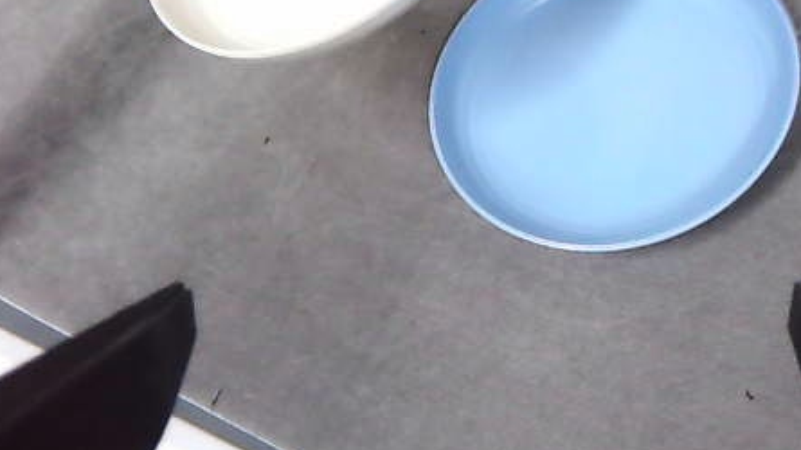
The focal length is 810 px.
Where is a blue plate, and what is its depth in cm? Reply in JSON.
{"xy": [614, 92], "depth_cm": 45.2}
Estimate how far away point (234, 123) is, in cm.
53.1
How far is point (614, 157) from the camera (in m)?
0.43
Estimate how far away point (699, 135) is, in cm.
42.4
